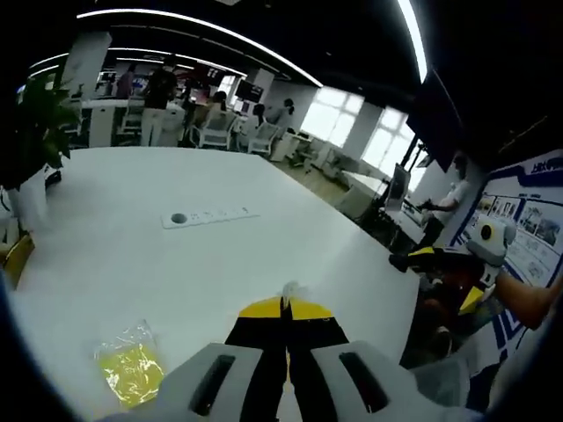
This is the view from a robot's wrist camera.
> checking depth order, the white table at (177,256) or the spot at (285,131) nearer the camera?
The white table at (177,256).
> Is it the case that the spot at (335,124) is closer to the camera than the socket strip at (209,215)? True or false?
False.
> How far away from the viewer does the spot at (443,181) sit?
3164 millimeters.
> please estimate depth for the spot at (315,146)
4907 millimeters.
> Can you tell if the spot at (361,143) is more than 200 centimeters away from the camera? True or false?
True.
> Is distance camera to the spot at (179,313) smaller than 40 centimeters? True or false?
True.
